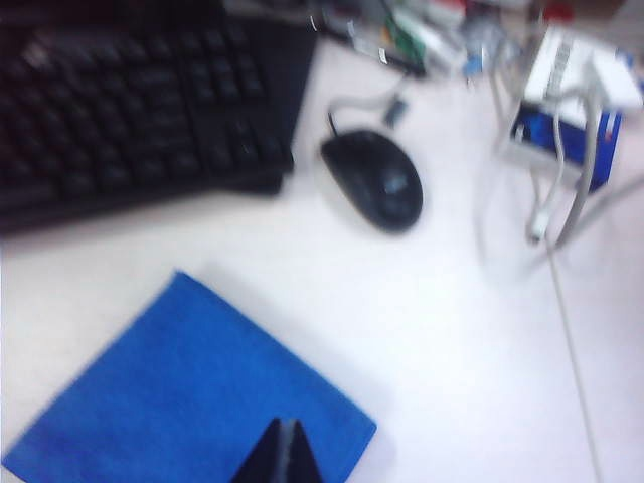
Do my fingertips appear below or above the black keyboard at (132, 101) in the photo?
In the photo, the fingertips are below the black keyboard at (132, 101).
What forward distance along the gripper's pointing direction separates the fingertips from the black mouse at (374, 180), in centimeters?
27.3 cm along the approach axis.
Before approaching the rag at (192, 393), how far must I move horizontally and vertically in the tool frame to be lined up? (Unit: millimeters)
In gripper coordinates, pointing the fingers straight at the rag at (192, 393) calls for a shift of 78 mm left and 143 mm down.
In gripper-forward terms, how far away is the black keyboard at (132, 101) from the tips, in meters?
About 0.290 m, forward only.
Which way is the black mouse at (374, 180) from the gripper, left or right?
Pretty sure it's right.
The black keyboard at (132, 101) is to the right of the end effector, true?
No
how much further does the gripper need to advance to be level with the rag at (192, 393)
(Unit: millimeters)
140 mm.
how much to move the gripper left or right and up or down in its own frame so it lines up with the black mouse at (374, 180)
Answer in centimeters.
The gripper should go 4.1 cm right and 5.2 cm down.
